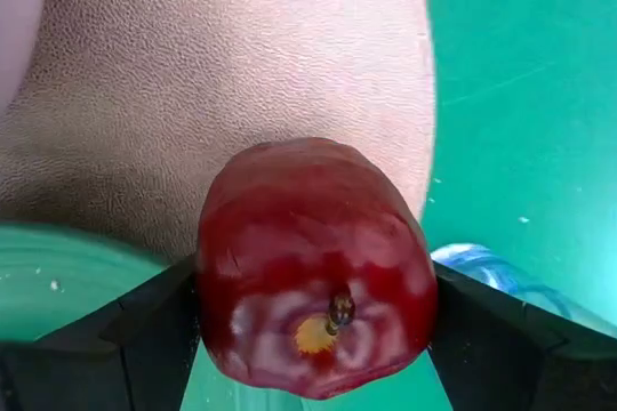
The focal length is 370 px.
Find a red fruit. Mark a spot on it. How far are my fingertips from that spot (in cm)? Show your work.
Where the fingertips would meet: at (311, 271), depth ~ 10.9 cm
Red fruit: at (318, 279), depth ~ 7.4 cm
Ahead = object depth - fingertip depth = 7.4 - 10.9 = -3.5 cm
Right of the fingertips ~ -0.2 cm
Down from the fingertips ~ -0.4 cm
Distance = sqrt(ahead**2 + right**2 + down**2) = sqrt((-3.5)**2 + (-0.2)**2 + (-0.4)**2) = 3.5 cm
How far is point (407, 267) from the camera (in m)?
0.078
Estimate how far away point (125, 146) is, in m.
0.139
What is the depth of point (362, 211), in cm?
7.8
